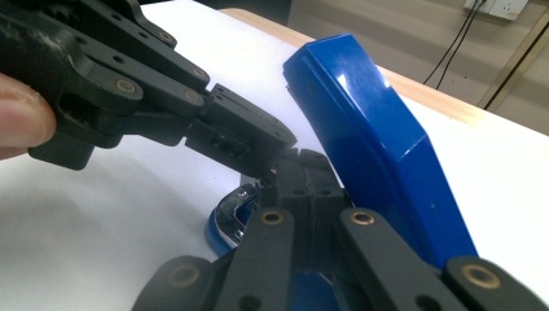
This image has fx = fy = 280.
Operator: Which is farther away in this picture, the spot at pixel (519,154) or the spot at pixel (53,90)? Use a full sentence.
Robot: Of the spot at pixel (519,154) and the spot at pixel (53,90), the one with the larger depth is the spot at pixel (519,154).
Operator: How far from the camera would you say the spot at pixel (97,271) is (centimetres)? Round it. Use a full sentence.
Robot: From the lens, the spot at pixel (97,271) is about 12 cm away.
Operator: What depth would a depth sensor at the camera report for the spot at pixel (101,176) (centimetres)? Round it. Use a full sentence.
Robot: Looking through the camera, the spot at pixel (101,176) is about 16 cm away.
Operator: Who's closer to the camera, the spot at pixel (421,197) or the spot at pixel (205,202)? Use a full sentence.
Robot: Of the spot at pixel (205,202) and the spot at pixel (421,197), the one nearer the lens is the spot at pixel (421,197).
